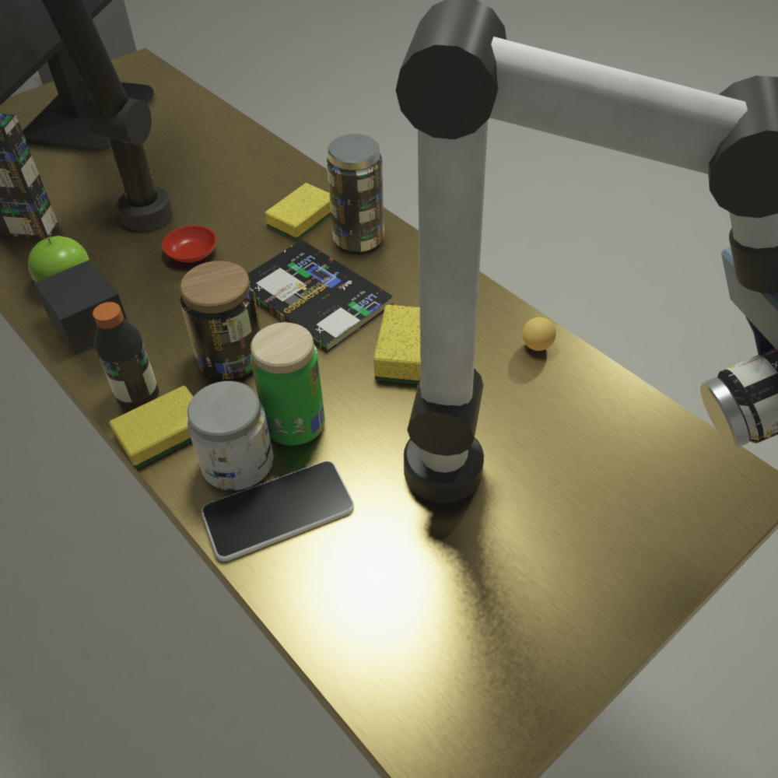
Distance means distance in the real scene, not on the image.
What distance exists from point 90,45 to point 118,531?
1.254 metres

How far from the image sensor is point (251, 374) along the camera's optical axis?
1.037m

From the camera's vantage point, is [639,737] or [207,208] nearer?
[207,208]

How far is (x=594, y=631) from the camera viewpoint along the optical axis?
797 millimetres

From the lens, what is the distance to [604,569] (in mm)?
842

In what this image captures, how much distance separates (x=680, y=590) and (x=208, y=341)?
23.36 inches

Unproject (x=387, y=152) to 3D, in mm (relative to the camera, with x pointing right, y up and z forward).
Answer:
(-4, 890, 3060)

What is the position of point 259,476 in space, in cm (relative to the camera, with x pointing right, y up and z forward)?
(-14.5, -9.8, 91.2)

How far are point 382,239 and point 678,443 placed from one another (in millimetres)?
516

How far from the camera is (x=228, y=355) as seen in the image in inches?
39.08

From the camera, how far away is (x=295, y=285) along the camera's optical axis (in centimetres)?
112.9

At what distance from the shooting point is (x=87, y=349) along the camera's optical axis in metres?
1.072

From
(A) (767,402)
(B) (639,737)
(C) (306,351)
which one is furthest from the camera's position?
(B) (639,737)

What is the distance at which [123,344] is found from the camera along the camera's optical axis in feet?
3.040

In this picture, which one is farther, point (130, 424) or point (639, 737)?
point (639, 737)

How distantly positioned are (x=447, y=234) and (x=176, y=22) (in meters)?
3.714

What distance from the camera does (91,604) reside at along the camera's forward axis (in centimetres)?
184.0
